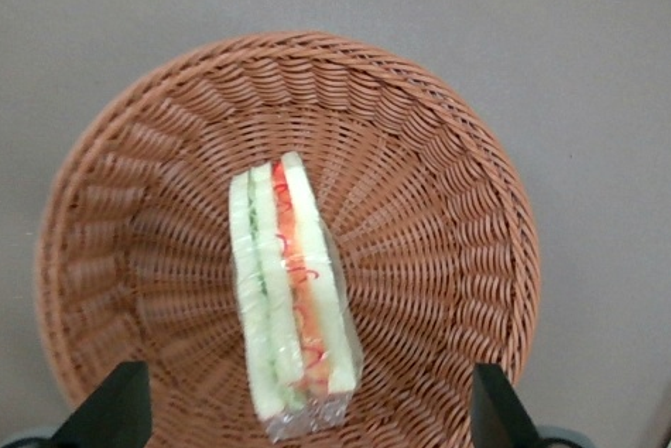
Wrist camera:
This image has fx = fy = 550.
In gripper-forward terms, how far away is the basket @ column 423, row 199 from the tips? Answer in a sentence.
The forward offset of the basket @ column 423, row 199 from the gripper's fingertips along the gripper's pointing direction is 20.2 cm.

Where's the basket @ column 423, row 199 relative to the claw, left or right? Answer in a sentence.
The side of the gripper that the basket @ column 423, row 199 is on is the right.

